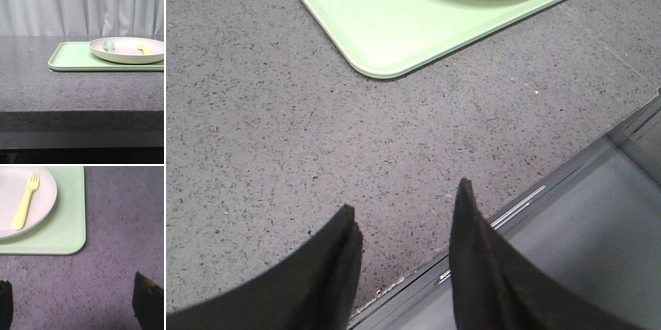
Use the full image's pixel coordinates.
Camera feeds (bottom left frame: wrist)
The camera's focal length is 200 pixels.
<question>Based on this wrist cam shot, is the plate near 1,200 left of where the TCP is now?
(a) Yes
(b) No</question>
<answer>(a) Yes</answer>
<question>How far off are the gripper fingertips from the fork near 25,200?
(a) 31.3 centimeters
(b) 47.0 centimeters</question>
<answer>(a) 31.3 centimeters</answer>
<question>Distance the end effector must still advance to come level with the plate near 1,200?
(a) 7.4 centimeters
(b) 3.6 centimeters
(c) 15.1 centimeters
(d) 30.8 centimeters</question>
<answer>(d) 30.8 centimeters</answer>
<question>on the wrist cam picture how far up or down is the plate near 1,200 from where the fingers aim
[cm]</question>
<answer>0.4 centimeters up</answer>
